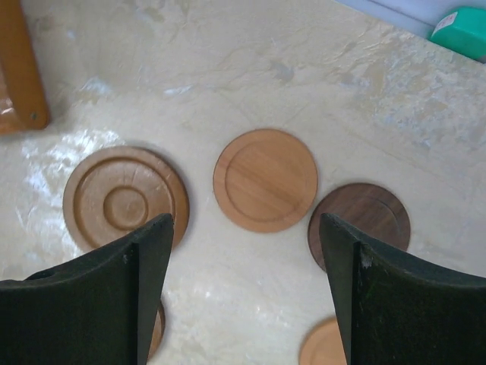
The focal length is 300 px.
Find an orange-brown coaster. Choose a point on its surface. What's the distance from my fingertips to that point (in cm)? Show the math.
Where the fingertips would meet: pixel (245, 218), depth ≈ 15.0 cm
Orange-brown coaster: pixel (266, 171), depth ≈ 25.8 cm
Ahead = object depth - fingertip depth = 25.8 - 15.0 = 10.8 cm
Right of the fingertips ≈ 1.7 cm
Down from the fingertips ≈ -2.9 cm
Distance = sqrt(ahead^2 + right^2 + down^2) = sqrt(10.8^2 + 1.7^2 + (-2.9)^2) = 11.3 cm
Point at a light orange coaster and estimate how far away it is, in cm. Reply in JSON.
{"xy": [321, 349], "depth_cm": 27.4}
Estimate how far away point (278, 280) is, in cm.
27.3
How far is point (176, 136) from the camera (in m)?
0.261
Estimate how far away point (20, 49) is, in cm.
24.1
